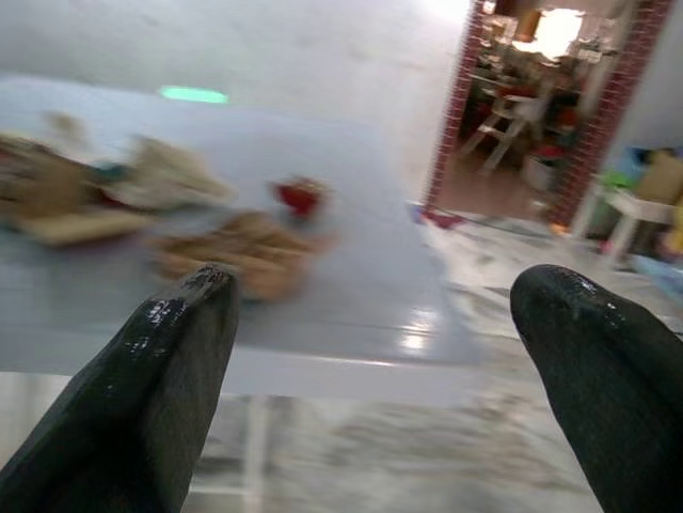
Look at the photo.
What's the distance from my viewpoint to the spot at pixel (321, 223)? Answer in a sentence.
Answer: I'd say 461 mm.
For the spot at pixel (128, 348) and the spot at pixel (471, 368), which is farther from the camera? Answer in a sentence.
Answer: The spot at pixel (471, 368), it's more distant.
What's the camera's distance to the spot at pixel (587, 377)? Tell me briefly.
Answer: Maybe 75 mm.
